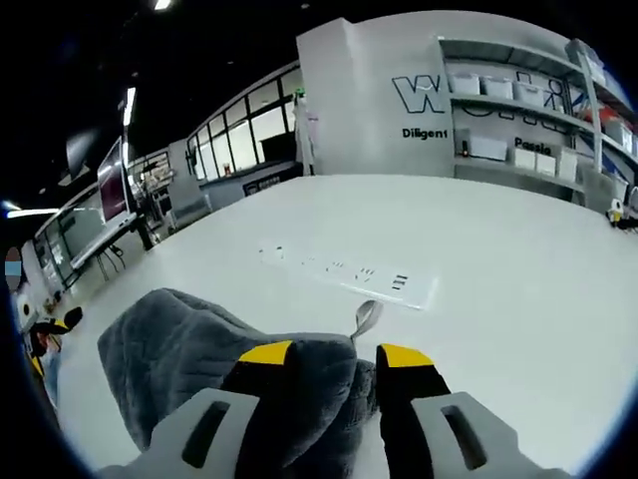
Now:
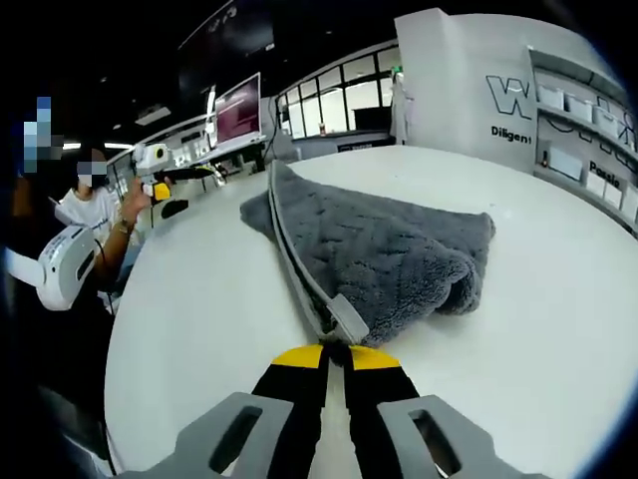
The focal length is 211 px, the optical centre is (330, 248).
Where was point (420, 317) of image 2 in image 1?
out of view
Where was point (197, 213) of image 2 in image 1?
[88, 326]
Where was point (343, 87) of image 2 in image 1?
[249, 118]
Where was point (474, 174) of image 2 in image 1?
[379, 205]
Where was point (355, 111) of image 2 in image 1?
[262, 142]
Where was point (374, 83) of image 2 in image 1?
[279, 109]
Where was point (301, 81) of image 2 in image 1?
[209, 119]
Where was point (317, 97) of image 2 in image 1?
[225, 133]
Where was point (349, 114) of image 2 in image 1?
[257, 146]
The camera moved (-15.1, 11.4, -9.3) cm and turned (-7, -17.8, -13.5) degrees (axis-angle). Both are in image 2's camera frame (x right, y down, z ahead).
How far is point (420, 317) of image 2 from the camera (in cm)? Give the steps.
Same point in image 1: out of view, so can't triangulate
Depth by eye: about 12.4 cm
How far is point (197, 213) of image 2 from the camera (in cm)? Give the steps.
Same point in image 1: (88, 326)
Lens distortion: too large to triangulate
Depth by eye: about 44.8 cm
